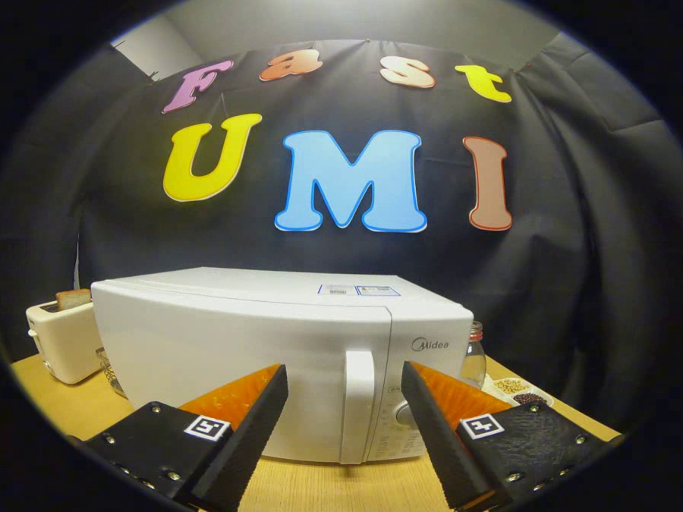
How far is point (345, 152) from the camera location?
1.814 ft

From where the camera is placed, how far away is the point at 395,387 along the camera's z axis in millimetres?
178

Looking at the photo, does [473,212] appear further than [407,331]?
Yes

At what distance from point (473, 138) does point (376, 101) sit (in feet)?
0.965

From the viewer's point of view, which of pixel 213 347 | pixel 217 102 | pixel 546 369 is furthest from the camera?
pixel 217 102

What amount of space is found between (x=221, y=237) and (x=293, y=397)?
1.625ft

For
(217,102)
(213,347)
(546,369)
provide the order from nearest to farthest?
(213,347)
(546,369)
(217,102)

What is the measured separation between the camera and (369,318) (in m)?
0.180

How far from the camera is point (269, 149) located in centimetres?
56.7

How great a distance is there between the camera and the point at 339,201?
1.784 ft

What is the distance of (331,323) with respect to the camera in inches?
7.00

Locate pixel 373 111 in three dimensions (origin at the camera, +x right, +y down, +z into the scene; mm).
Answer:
(83, -453, 562)

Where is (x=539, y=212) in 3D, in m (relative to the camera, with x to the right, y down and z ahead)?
(0.544, -0.148, 0.515)

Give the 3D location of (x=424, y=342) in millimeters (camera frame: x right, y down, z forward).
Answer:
(66, 78, 178)

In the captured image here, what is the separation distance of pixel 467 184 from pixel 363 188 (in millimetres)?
262

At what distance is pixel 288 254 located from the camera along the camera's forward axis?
0.548m

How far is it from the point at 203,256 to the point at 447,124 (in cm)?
76.2

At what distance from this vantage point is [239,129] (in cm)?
57.7

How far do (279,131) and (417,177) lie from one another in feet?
1.249

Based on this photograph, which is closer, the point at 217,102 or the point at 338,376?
the point at 338,376

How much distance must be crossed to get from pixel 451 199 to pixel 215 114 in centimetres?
75.7

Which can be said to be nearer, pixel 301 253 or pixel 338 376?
pixel 338 376

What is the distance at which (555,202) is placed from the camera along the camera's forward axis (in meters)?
0.503
